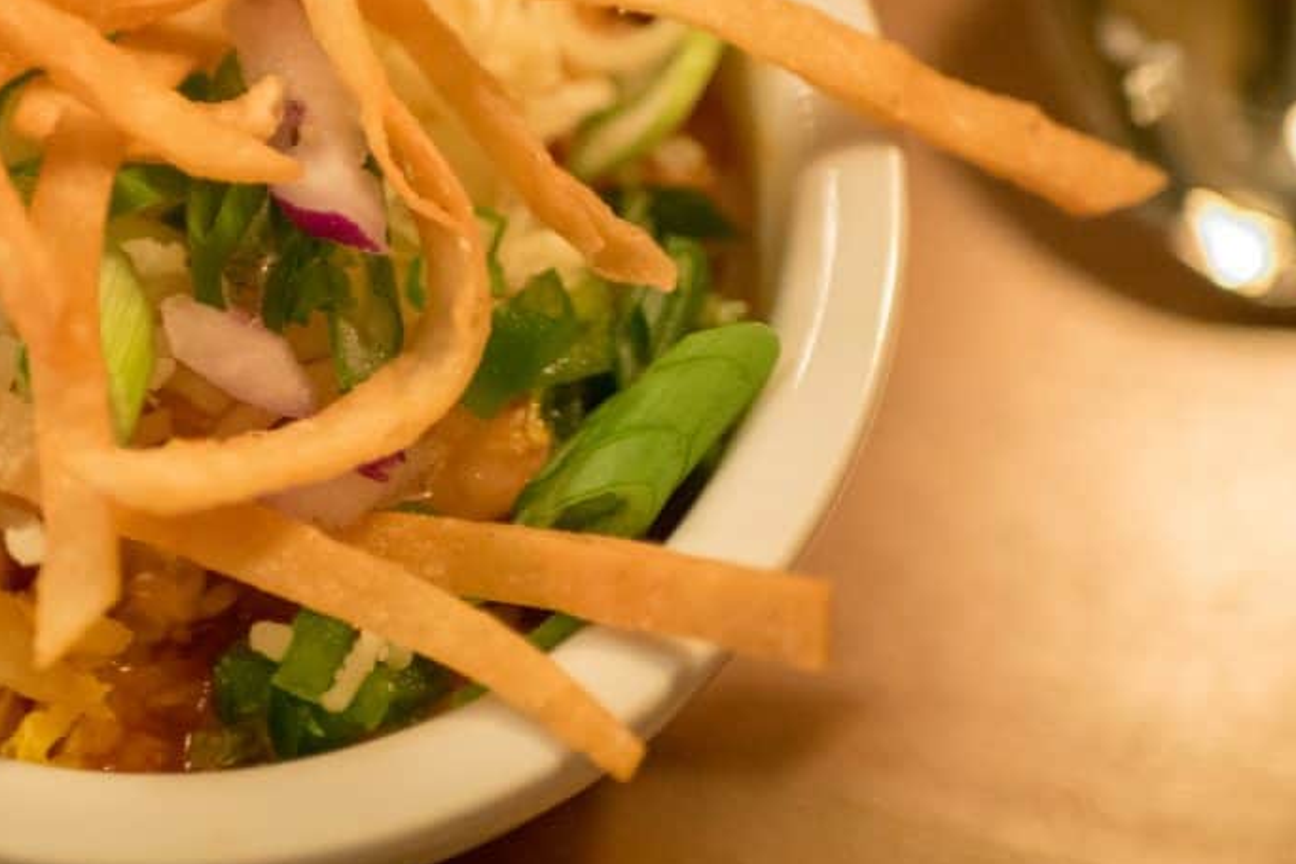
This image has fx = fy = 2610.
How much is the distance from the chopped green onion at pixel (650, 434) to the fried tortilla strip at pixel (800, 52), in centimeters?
About 3.4 centimeters
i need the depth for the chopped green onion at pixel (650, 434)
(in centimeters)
About 21.3 centimeters
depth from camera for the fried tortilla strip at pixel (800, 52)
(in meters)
About 0.218 meters
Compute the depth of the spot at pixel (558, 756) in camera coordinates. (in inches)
About 7.8 inches
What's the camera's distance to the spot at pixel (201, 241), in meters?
About 0.214 meters
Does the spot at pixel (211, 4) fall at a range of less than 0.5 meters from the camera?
Yes
